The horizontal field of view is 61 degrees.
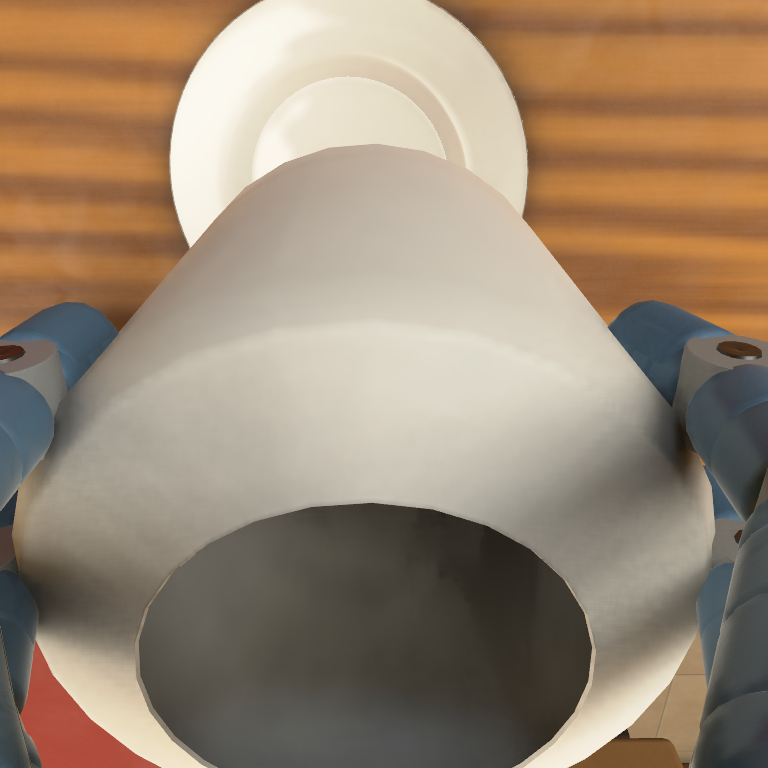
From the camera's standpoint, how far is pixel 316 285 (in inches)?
3.75

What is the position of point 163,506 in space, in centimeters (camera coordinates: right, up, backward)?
(-3.4, -1.9, -9.8)

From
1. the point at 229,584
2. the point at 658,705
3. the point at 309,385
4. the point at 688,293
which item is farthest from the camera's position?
the point at 658,705

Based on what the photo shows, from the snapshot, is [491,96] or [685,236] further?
[685,236]

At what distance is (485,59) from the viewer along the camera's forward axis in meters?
0.384

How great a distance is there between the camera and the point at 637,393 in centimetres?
10.2

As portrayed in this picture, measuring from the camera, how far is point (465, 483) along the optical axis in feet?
0.311

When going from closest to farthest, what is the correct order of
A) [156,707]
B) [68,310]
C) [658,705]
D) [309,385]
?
[309,385]
[68,310]
[156,707]
[658,705]

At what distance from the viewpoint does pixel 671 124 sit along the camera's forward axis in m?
0.415

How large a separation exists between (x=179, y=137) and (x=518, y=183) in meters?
0.216

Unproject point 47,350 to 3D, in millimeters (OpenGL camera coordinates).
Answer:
(-55, 5, -106)

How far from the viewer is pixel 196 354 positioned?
0.307 ft

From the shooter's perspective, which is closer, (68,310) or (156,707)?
(68,310)

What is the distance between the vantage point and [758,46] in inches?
15.57

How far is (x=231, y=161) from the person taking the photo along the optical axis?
1.349 feet

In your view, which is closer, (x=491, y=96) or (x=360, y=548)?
(x=360, y=548)

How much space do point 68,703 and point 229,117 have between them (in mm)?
355

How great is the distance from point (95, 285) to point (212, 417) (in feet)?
1.363

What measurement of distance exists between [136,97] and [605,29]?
293mm

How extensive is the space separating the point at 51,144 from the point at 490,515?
1.424ft

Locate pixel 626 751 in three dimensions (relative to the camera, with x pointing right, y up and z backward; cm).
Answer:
(24.9, -37.7, -66.1)

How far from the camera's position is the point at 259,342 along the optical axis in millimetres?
92

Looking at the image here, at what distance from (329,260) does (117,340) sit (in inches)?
1.49
